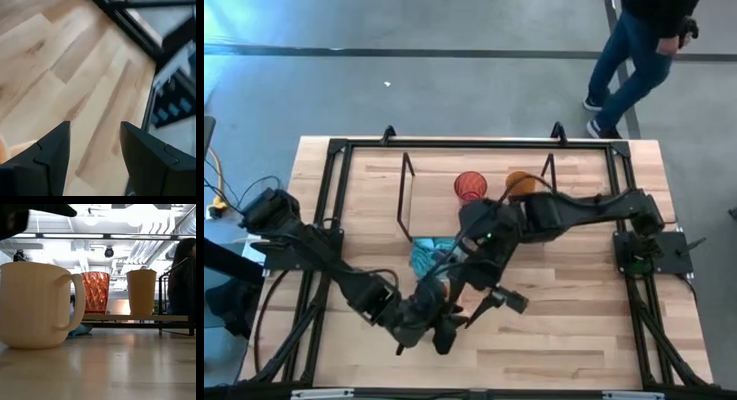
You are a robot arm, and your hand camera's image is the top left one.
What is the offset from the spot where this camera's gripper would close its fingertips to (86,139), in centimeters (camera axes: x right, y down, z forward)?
(-2.1, 5.1, 19.2)

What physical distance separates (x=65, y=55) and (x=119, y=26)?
28.7 cm

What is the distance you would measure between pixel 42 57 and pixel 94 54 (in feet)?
0.474

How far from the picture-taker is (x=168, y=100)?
24.53 inches

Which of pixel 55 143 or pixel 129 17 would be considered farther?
pixel 129 17

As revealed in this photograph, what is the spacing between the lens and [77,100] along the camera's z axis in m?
0.326

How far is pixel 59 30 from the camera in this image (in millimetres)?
379

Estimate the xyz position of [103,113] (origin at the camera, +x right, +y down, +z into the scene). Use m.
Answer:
(0.009, 0.030, 0.355)

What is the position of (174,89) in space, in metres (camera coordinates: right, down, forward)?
(0.248, -0.026, 0.598)

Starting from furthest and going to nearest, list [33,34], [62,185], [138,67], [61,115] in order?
[138,67] > [33,34] > [61,115] > [62,185]

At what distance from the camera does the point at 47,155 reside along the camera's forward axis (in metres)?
0.062

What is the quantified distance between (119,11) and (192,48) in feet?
0.767

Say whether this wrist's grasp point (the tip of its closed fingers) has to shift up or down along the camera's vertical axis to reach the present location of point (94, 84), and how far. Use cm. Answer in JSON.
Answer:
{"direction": "up", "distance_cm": 4.9}

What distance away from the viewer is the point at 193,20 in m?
0.494

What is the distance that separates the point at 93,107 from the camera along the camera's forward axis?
0.345 m

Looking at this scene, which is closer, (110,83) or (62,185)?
(62,185)

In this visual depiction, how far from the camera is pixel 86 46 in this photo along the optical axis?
16.36 inches

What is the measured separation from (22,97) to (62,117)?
0.071 m

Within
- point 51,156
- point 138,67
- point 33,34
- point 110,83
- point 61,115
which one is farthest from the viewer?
point 138,67

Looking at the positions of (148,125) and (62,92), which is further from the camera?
(148,125)

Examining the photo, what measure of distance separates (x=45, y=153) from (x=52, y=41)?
0.329 meters

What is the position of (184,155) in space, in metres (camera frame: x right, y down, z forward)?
(0.032, 0.022, 0.069)

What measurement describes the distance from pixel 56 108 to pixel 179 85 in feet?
1.475

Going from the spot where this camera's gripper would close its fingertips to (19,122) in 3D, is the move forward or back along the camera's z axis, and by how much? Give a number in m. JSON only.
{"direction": "forward", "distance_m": 0.129}

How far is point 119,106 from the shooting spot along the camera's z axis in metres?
0.398

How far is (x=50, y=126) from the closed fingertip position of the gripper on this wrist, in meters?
0.176

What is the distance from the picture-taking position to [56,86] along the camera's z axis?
1.011 feet
